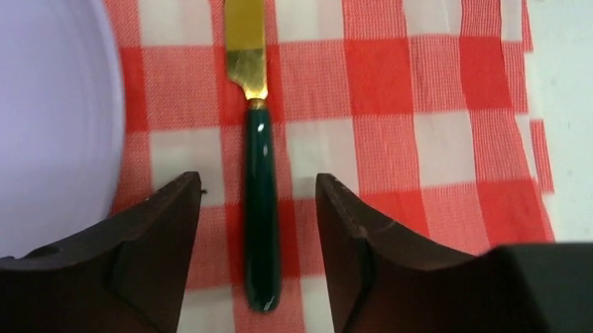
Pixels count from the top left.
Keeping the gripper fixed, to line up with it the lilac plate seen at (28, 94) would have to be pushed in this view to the right.
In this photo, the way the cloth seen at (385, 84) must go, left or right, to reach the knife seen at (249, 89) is left.
